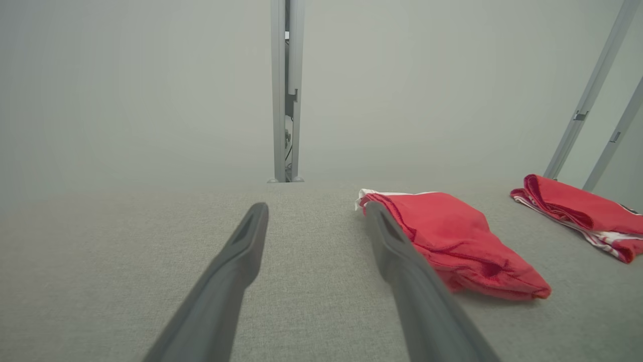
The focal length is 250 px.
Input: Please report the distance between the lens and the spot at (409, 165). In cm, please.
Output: ~82.4 centimetres
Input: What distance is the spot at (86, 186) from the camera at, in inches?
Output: ~25.7 inches
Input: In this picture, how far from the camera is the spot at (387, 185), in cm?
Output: ~47.0 centimetres
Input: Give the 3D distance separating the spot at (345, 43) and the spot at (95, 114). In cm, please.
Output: ~64.1 centimetres
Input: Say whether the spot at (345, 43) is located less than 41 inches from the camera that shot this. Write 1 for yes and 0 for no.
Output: 1
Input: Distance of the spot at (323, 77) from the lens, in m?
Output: ~0.654 metres
